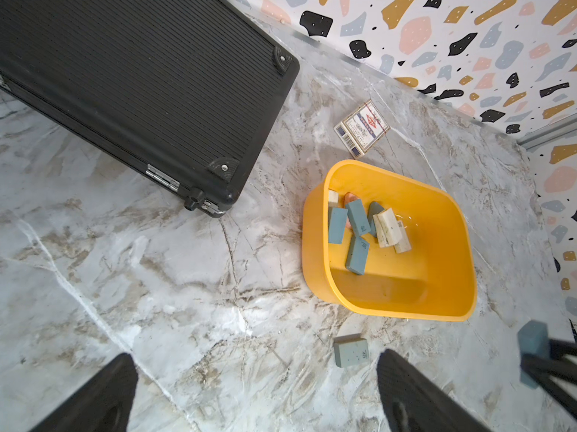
Tell me whether the hand should shift up or down, as the wrist camera sees it, to point at the small printed carton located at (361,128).
a: down
b: up
b
What is the distance that the fingertips are from the black ribbed case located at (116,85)?
a: 0.235 m
b: 0.407 m
a
Along the gripper's pointing direction, how far is the fingertip plane from the small printed carton?
a: 1.106 m
b: 0.615 m
c: 0.342 m
d: 1.988 m
c
Quick one: is the small printed carton leftward of the tool tip?
a: No
b: Yes
a
